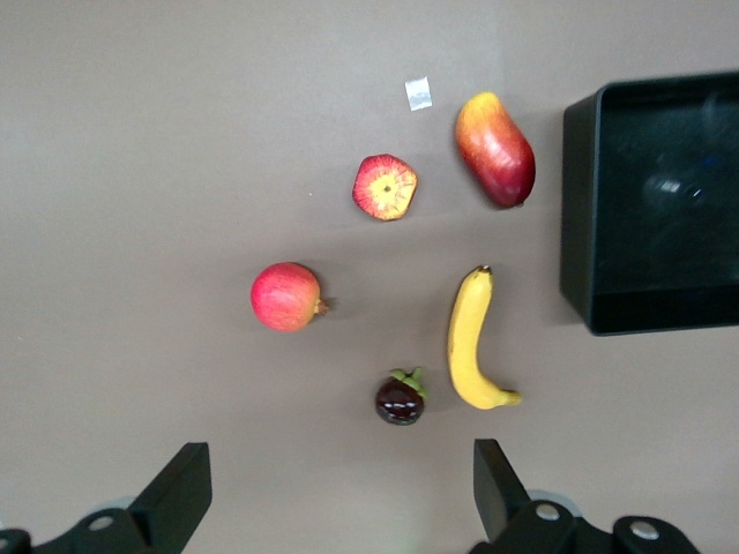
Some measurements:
- required vertical fingertip shift to the small white scrap, wrist frame (cm): 23.6 up
- jaw tips to the banana forward along the gripper's pointing direction (cm): 35.8
- the banana horizontal side vs hand: right
- gripper aim correction toward the apple (cm): 2.1 to the right, 13.0 up
- the box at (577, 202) left/right from fingers (cm): 22.3 to the right
- the small white scrap lateral side relative to the gripper: right
